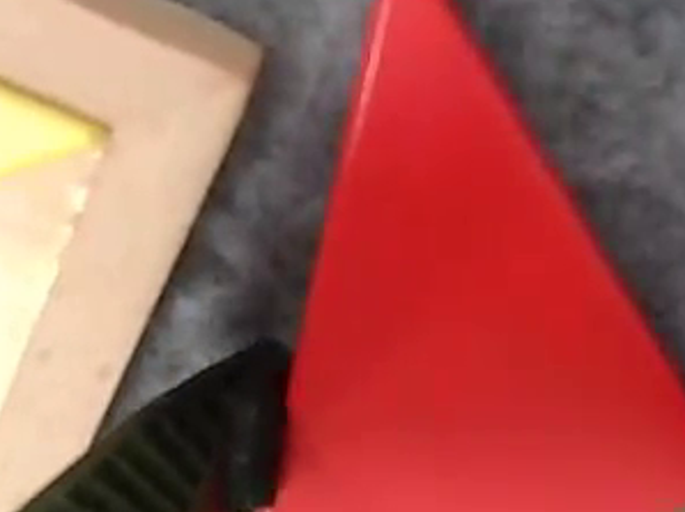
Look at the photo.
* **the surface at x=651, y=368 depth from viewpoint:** 0.105 metres
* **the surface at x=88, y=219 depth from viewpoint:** 0.102 metres
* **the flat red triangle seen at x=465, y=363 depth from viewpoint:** 0.106 metres
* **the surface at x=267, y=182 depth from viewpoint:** 0.104 metres
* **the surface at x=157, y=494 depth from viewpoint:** 0.102 metres
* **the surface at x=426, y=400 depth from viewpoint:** 0.109 metres
